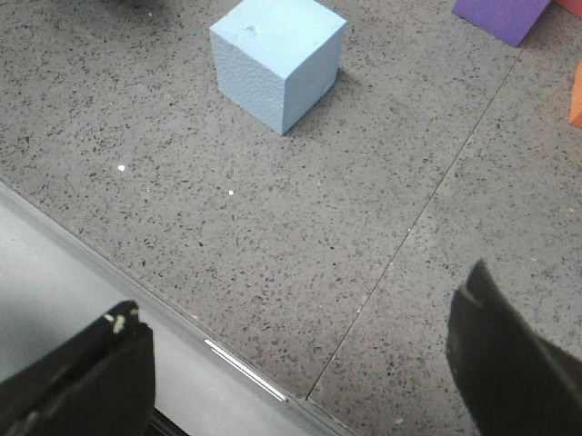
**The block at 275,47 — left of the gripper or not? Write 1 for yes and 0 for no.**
1

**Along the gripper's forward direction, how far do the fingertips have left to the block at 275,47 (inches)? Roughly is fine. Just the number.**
7

